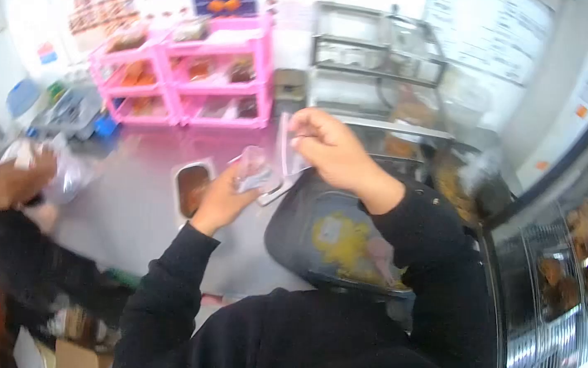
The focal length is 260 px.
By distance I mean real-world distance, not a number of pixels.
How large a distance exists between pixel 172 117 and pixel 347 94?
0.612m

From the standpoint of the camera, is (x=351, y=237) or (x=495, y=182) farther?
(x=495, y=182)

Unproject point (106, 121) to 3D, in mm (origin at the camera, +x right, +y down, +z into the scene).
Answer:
(-734, -232, 776)

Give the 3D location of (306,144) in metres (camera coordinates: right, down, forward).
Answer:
(0.013, -0.041, 0.261)

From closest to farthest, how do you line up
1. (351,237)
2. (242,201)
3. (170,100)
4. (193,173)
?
(242,201) → (351,237) → (193,173) → (170,100)

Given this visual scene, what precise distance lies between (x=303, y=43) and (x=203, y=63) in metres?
0.343

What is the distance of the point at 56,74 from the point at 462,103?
1805 millimetres

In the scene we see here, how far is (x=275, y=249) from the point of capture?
0.584 metres

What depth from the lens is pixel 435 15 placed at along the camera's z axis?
0.579m

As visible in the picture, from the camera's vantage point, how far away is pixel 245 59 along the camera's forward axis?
734mm

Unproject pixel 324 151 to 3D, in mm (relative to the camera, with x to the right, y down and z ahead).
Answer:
(31, -32, 255)

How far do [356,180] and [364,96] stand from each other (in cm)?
67.5

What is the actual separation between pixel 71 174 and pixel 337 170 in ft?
2.424

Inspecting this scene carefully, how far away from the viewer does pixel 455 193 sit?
663mm

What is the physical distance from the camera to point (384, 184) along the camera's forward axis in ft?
0.893

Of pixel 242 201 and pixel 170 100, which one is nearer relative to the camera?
pixel 242 201

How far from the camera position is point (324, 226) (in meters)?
0.559

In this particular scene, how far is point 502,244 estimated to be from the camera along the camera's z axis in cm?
44.5

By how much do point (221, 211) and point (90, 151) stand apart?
34.75 inches

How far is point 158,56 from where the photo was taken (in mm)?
589

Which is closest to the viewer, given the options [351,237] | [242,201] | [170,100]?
[242,201]

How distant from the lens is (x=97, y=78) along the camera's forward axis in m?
0.651
